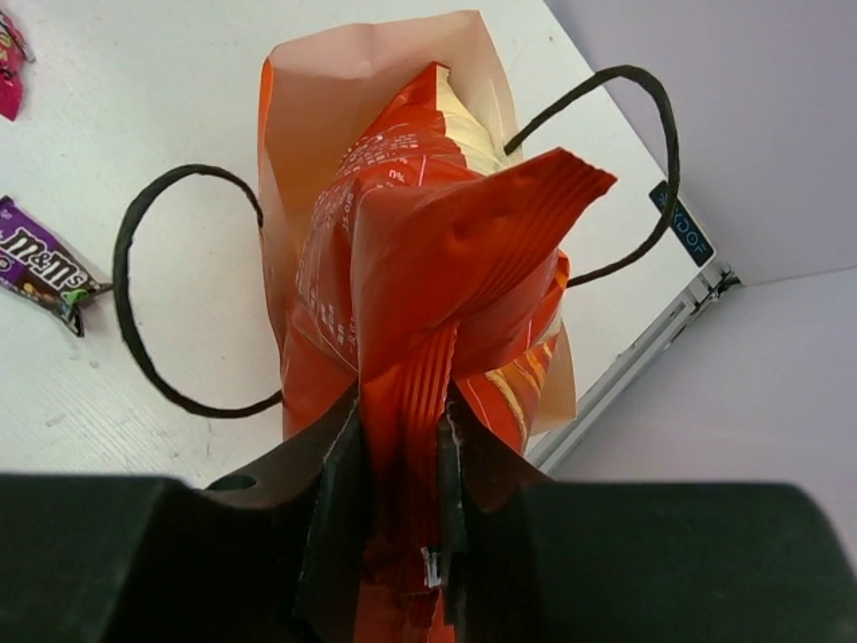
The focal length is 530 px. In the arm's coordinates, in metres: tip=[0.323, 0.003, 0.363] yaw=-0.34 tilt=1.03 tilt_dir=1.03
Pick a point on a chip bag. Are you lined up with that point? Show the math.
Chip bag: at (418, 271)
Spot straight below the gripper: (406, 387)
Offset right in the picture ≈ -0.009 m, ignoring height (the point only appears right of the landing spot because of the viewpoint)
Offset up in the picture ≈ 0.025 m
Picture right, in the arm's axes = (cos(yaw), sin(yaw)) = (cos(-0.34), sin(-0.34)) = (0.943, -0.333)
Picture up, in the arm's axes = (-sin(yaw), cos(yaw)) = (0.333, 0.943)
Move = offset right × picture right + offset up × picture up = -0.009 × (0.943, -0.333) + 0.025 × (0.333, 0.943) = (0.000, 0.027) m
Target = tip + move = (0.323, 0.003) + (0.000, 0.027) = (0.323, 0.030) m
Distance to move = √(0.000² + 0.027²) = 0.027 m
Lined up (within 0.02 m)? 0.027 ≥ 0.02, so no
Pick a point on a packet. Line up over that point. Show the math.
Packet: at (40, 271)
Spot straight below the gripper: (406, 387)
Offset right in the picture ≈ -0.202 m
Offset up in the picture ≈ 0.088 m
Picture right, in the arm's axes = (cos(yaw), sin(yaw)) = (cos(-0.34), sin(-0.34)) = (0.943, -0.333)
Picture up, in the arm's axes = (-sin(yaw), cos(yaw)) = (0.333, 0.943)
Move = offset right × picture right + offset up × picture up = -0.202 × (0.943, -0.333) + 0.088 × (0.333, 0.943) = (-0.161, 0.150) m
Target = tip + move = (0.323, 0.003) + (-0.161, 0.150) = (0.162, 0.153) m
Distance to move = √((-0.161)² + 0.150²) = 0.220 m
Lined up to begin with (within 0.02 m)? 0.220 ≥ 0.02, so no
